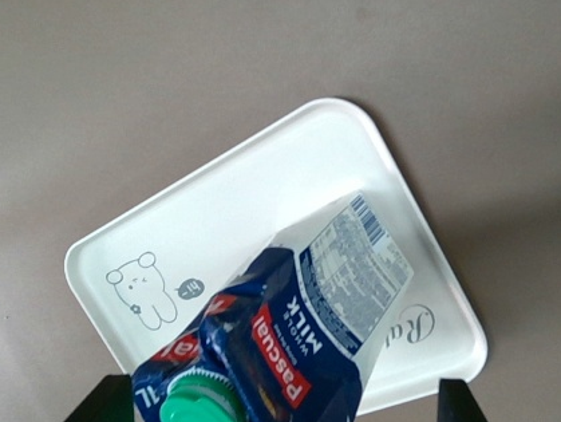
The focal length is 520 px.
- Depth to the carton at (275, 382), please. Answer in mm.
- Approx. 222 mm.
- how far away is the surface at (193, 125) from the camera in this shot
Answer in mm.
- Approx. 384 mm.
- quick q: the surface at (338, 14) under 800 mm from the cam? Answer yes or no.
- Yes.
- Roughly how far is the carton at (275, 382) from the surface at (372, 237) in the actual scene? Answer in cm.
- Approx. 13.5 cm.
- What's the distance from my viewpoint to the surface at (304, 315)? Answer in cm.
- Approx. 25.6 cm.
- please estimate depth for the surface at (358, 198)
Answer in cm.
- Approx. 33.8 cm.
